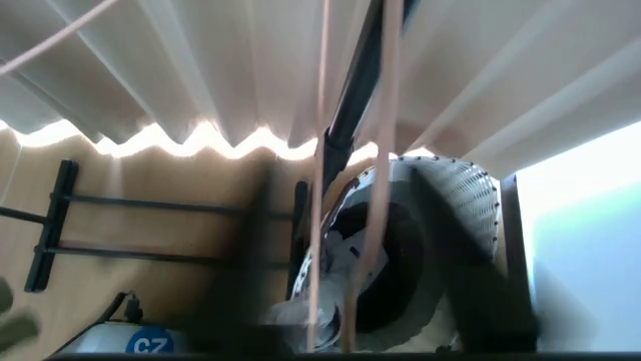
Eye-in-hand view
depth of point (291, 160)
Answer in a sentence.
The distance between the lens and point (291, 160) is 102.6 cm.

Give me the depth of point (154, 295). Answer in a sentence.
In this image, the depth of point (154, 295) is roughly 89.9 cm.

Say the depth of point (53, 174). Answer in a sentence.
In camera coordinates, point (53, 174) has a depth of 93.5 cm.

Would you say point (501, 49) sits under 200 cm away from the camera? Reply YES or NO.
YES.

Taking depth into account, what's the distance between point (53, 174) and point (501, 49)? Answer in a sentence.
Going straight from point (53, 174) to point (501, 49) covers 119.8 cm.

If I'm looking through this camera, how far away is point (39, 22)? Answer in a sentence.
The distance between the lens and point (39, 22) is 49.2 cm.

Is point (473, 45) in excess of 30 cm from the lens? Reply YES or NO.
YES.

